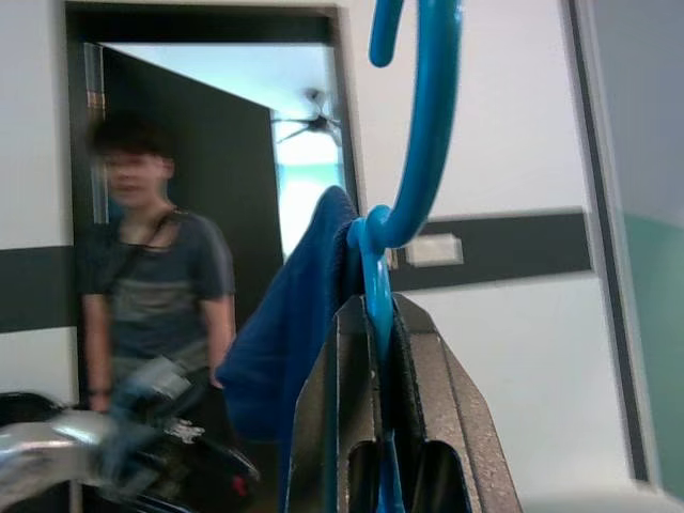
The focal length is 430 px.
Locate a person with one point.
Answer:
[150,278]

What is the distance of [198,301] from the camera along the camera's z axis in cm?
114.0

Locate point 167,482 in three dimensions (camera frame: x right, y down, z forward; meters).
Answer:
(-0.168, 0.226, 0.410)

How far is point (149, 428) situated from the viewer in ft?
1.317

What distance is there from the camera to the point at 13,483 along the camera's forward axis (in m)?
0.364

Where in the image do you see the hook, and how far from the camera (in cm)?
(422, 119), 6.6 cm

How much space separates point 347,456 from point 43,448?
435mm

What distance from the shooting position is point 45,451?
376mm

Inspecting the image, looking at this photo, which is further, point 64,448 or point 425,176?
point 64,448

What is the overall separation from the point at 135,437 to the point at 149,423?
0.017 metres

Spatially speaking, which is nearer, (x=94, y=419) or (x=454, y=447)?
(x=454, y=447)

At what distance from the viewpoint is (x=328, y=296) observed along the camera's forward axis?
12.4 centimetres

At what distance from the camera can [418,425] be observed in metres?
0.067

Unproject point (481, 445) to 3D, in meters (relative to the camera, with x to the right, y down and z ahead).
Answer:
(0.021, 0.030, 0.065)

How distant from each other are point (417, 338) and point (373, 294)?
0.014 metres

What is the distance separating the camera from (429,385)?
0.237 feet

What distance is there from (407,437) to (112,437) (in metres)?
0.428

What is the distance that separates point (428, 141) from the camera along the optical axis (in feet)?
0.219
